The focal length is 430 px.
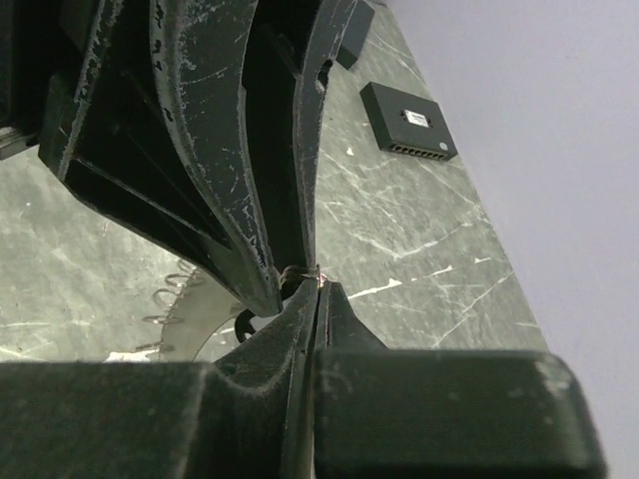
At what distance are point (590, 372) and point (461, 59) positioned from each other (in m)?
0.537

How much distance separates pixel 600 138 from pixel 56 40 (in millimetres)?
661

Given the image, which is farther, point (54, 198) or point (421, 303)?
point (421, 303)

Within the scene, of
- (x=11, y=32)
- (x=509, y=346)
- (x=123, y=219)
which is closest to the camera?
(x=11, y=32)

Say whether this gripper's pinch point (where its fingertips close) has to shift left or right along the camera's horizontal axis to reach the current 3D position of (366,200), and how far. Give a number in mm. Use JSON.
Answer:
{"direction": "right", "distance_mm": 58}

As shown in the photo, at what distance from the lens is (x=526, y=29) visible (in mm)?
637

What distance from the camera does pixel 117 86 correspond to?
9.5 centimetres

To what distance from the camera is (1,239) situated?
0.973 feet

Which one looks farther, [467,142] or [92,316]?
[467,142]

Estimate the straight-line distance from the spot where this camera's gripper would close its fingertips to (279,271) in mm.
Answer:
25

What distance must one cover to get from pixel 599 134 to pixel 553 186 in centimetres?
9.2

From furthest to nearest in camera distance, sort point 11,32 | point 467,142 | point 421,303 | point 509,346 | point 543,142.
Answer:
point 467,142
point 543,142
point 509,346
point 421,303
point 11,32

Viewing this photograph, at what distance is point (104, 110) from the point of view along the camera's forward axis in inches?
4.05

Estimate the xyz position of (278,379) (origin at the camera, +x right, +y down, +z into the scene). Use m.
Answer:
(-0.006, 0.021, 0.066)

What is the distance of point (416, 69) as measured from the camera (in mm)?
772

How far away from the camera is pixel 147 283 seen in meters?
0.340

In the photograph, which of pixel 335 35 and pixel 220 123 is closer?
pixel 220 123

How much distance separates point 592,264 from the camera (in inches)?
23.56

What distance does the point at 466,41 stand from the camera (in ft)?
2.336

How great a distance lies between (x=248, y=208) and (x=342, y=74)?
0.556 metres

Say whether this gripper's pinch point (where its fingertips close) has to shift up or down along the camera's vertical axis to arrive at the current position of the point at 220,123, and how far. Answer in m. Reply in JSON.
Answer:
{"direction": "up", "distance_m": 0.043}

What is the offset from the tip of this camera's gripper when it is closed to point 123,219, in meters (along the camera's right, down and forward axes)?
(-0.063, -0.024, -0.010)

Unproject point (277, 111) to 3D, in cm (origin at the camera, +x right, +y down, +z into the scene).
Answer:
(-1.2, -3.6, 12.1)

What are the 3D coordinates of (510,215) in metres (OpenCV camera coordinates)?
(0.309, -0.039, 0.683)

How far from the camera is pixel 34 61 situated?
10.3 cm

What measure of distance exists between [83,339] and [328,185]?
0.980 feet

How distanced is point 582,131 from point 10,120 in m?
0.668
